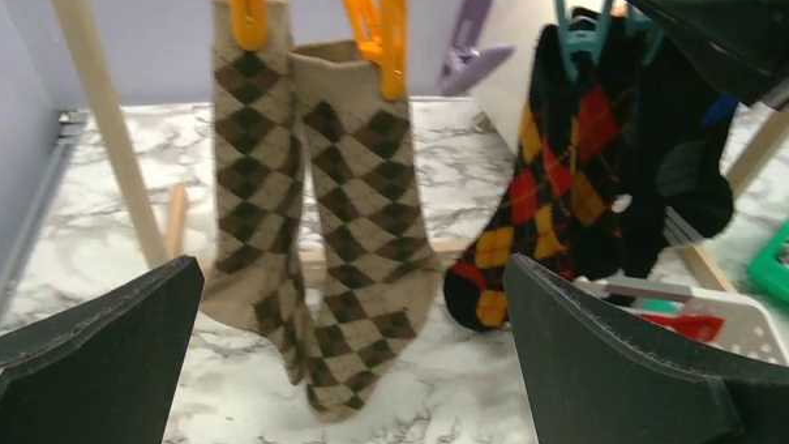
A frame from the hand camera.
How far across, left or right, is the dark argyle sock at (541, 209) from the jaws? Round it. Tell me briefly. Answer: Looks like 5 inches to the right.
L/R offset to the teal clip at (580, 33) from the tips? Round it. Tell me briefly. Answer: About 5 inches to the right, I think.
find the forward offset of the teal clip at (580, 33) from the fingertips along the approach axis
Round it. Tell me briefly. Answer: Approx. 7 inches.
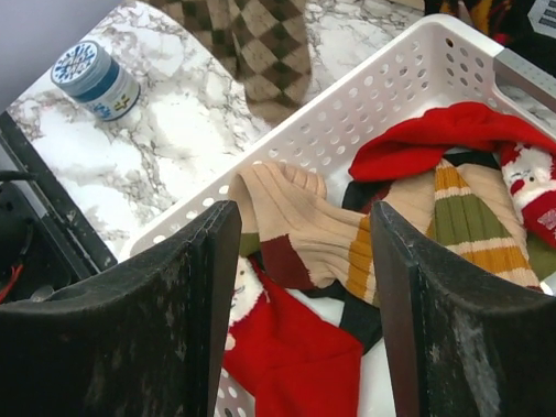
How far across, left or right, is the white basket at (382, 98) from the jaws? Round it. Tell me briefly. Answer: Looks like 2 inches to the right.
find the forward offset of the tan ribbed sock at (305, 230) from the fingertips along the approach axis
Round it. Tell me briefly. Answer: Approx. 3 inches.
